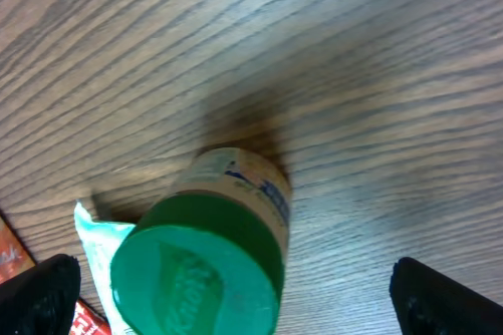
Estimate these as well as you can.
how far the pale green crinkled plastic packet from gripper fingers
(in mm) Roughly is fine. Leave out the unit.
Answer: 124
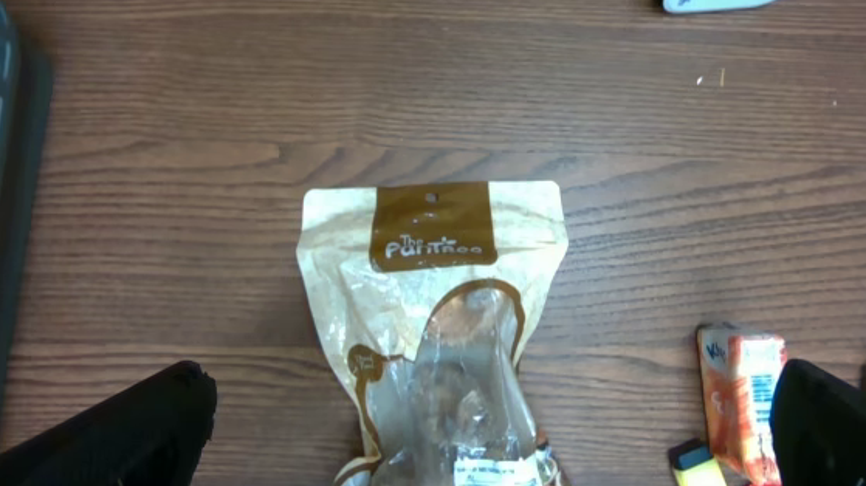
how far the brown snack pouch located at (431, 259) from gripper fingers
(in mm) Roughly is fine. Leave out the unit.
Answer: 181
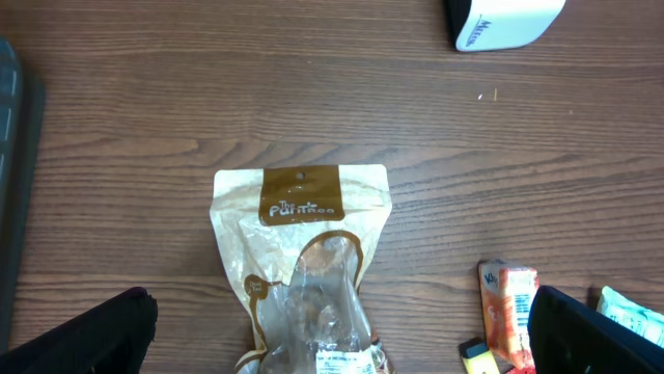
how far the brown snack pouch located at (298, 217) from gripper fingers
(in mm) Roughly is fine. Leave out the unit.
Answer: 179
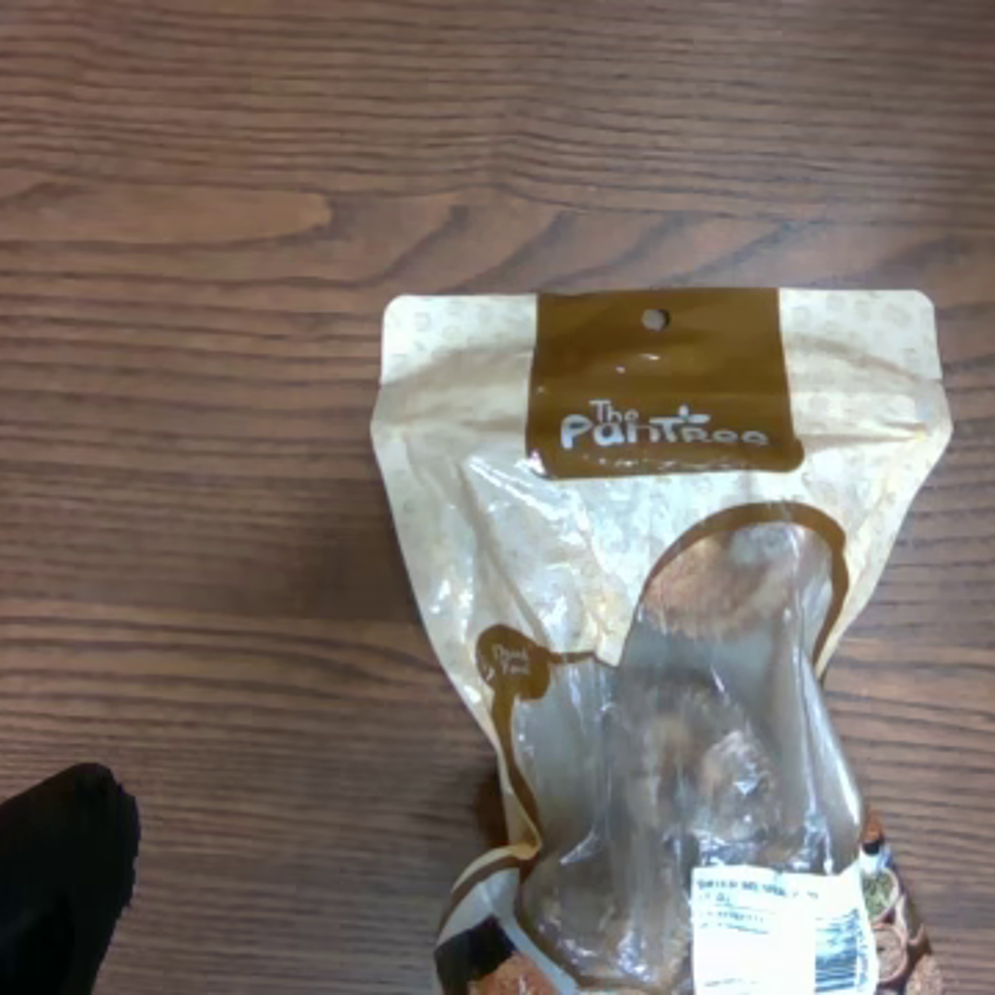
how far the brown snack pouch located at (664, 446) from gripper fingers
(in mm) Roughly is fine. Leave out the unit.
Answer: 141
